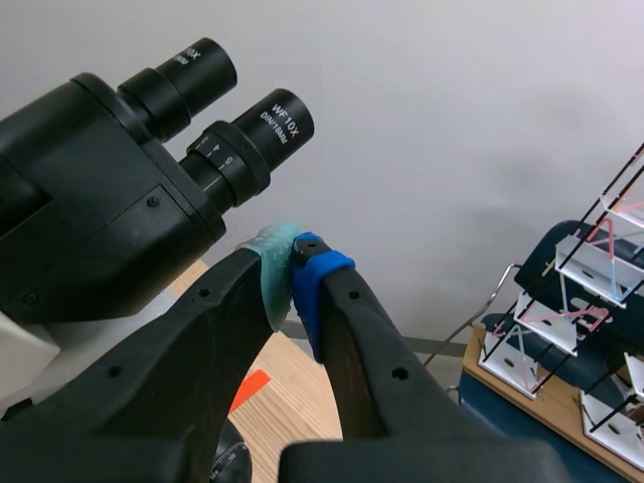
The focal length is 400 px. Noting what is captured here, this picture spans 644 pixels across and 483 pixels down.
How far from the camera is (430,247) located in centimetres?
133.4

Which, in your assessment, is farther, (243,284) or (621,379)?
(621,379)

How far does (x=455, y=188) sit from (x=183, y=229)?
115.7cm

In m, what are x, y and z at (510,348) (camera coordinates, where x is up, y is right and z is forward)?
(-0.312, 0.520, 1.117)

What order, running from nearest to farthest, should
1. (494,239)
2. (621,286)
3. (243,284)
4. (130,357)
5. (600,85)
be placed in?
(130,357) → (243,284) → (621,286) → (600,85) → (494,239)

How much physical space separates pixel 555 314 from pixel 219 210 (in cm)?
109.6

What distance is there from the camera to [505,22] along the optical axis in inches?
37.20

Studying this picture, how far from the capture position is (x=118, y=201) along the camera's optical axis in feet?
0.440

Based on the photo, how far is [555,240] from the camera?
1.051 m

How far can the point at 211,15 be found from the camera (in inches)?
36.09

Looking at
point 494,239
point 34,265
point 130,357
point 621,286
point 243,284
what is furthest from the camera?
point 494,239

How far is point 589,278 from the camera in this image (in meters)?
0.881

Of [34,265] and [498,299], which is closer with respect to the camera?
[34,265]

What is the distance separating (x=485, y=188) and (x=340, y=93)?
53.5 centimetres

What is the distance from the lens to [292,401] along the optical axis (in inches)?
18.55

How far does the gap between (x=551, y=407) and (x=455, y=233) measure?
0.563m

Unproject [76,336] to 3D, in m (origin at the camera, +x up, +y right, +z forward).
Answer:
(-0.038, -0.098, 0.151)

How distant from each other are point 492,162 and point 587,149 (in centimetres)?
27.5

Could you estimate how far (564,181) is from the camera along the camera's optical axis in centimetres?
119.1

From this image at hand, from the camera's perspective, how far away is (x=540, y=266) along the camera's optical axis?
42.24 inches

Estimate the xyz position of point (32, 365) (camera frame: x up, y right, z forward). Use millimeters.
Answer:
(-42, -98, 129)

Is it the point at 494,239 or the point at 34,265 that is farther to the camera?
the point at 494,239

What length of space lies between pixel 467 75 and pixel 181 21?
71.9cm
